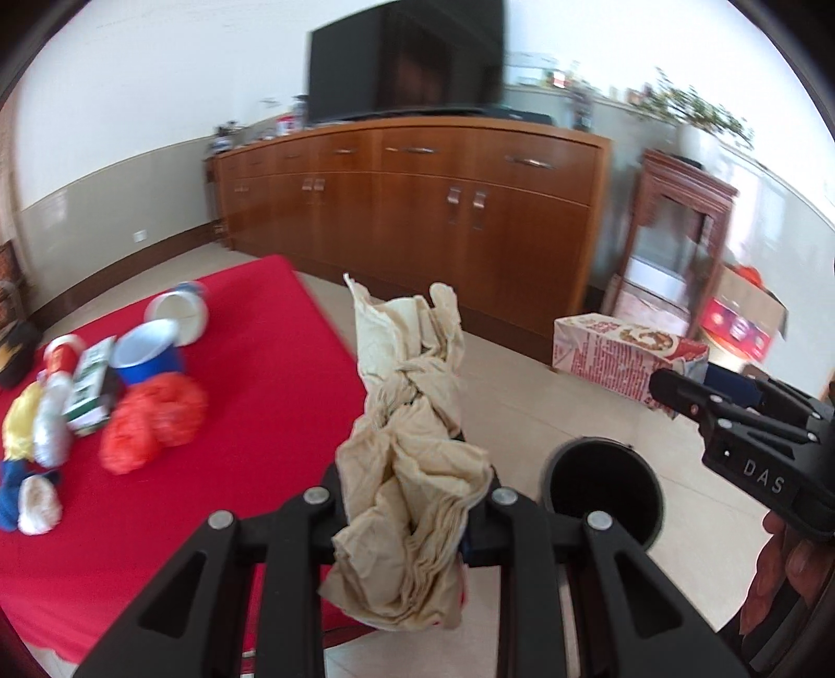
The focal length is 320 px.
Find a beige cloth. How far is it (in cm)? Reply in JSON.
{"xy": [413, 483], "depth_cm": 8.3}
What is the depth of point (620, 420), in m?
0.835
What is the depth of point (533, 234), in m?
0.850
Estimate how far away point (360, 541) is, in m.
0.067
